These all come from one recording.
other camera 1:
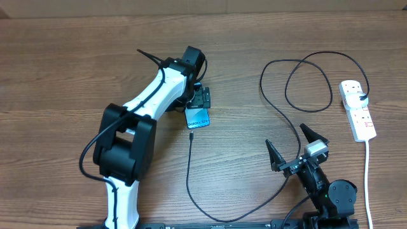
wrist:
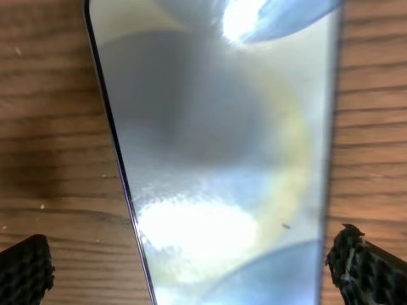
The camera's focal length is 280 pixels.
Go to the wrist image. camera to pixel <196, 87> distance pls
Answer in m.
0.10m
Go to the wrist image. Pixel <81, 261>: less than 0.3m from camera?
yes
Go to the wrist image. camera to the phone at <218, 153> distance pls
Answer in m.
0.10m
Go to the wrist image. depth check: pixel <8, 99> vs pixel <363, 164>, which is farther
pixel <363, 164>
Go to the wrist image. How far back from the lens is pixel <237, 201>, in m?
0.11m
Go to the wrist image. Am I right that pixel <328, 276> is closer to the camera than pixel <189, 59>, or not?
no
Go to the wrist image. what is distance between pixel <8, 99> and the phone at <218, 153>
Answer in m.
0.08m
